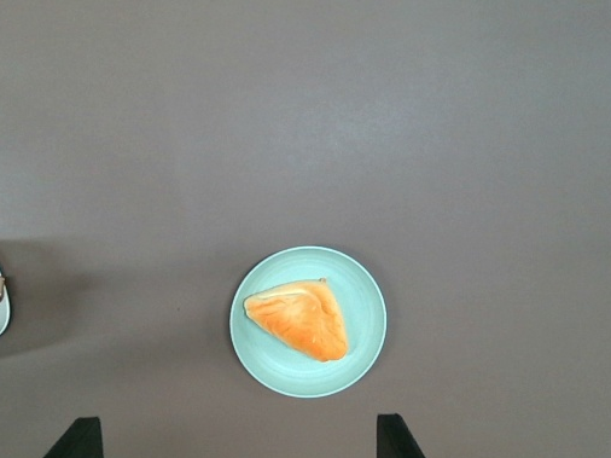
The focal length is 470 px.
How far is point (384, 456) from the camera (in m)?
0.129
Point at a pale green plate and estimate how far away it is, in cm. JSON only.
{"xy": [290, 372], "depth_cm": 61.3}
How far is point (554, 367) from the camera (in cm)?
63.0
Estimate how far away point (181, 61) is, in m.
0.570
